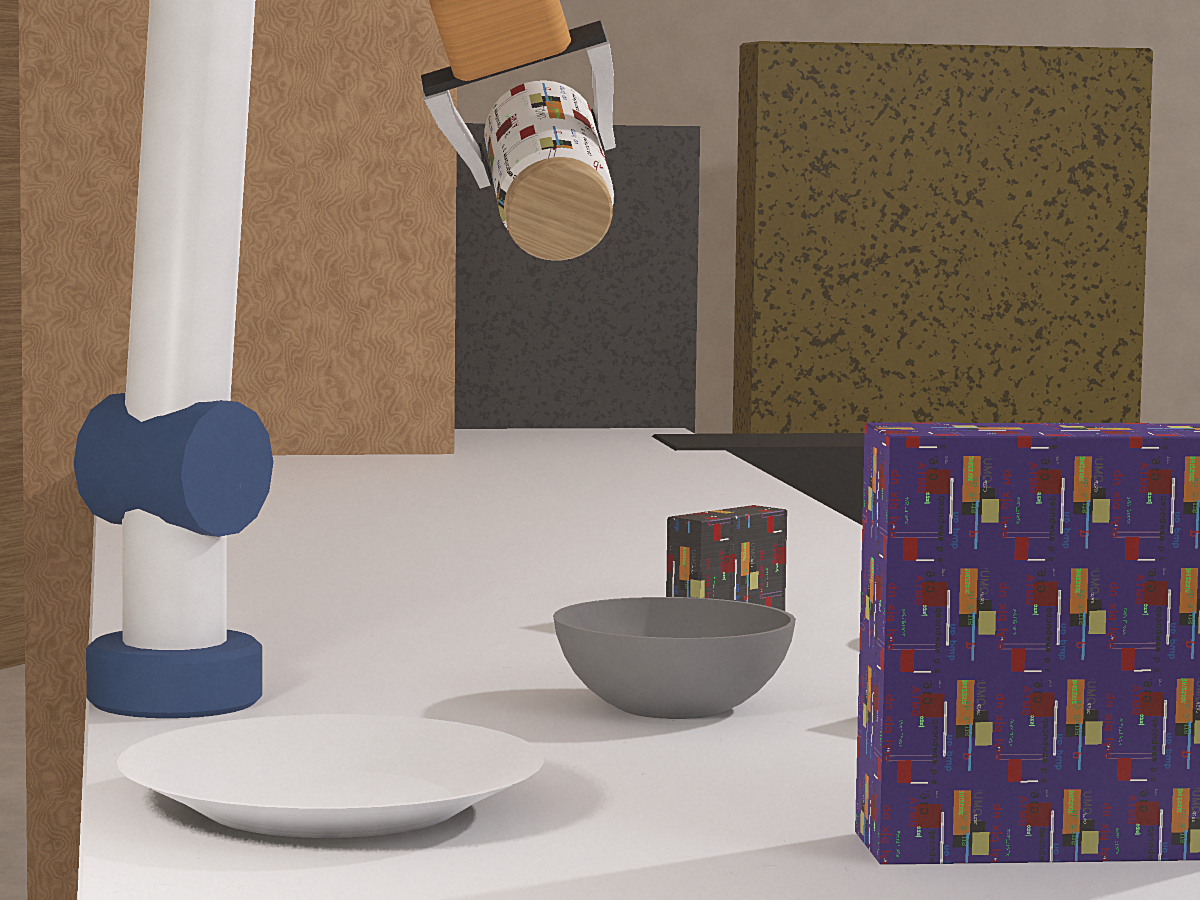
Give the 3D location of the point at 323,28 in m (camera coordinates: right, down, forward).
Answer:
(-0.266, -0.406, 2.756)

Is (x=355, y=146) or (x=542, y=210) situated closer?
(x=542, y=210)

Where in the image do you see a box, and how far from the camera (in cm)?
(729, 555), 186.9 cm

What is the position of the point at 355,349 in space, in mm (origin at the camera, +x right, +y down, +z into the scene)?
(-239, -98, 2797)

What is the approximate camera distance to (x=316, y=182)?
277.2cm

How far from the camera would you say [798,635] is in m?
1.85

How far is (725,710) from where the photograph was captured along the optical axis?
5.233ft

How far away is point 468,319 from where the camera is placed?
9.983ft

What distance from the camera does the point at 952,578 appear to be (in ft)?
4.16

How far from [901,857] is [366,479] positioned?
54.76 inches

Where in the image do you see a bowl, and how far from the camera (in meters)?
[674, 663], 1.548 meters

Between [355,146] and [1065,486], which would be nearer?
[1065,486]

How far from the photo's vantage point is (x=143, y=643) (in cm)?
158.7

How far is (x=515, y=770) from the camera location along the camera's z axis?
137.7 centimetres

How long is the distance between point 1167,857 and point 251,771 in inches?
17.65

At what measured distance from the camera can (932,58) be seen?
4094 millimetres

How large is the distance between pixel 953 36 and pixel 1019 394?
1195mm

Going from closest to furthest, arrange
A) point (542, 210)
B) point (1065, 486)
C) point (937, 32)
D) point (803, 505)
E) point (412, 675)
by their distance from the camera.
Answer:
point (1065, 486), point (412, 675), point (542, 210), point (803, 505), point (937, 32)

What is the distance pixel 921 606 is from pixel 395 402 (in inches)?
62.31
